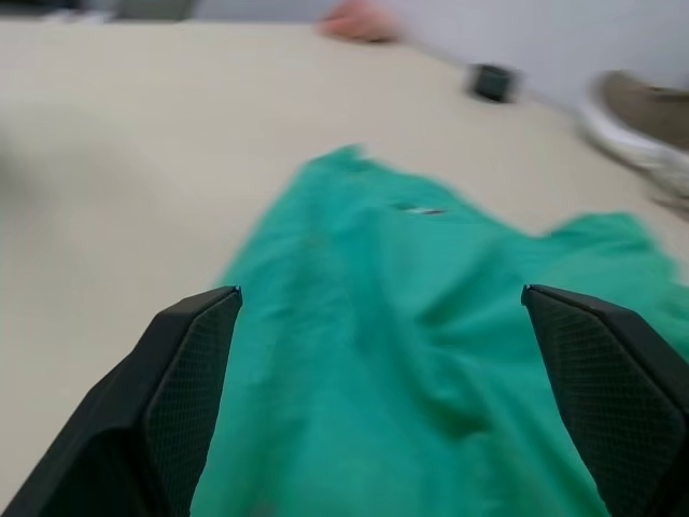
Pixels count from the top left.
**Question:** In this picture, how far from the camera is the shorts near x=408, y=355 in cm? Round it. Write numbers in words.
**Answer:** nineteen centimetres

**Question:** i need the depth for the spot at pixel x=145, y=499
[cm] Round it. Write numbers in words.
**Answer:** six centimetres

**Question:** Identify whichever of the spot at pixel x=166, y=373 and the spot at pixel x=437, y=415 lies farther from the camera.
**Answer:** the spot at pixel x=437, y=415

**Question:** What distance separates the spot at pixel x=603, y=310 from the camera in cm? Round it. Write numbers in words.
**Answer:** eight centimetres

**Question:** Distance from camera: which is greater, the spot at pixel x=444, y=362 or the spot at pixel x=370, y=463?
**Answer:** the spot at pixel x=444, y=362

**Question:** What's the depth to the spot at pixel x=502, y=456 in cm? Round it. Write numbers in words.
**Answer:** sixteen centimetres

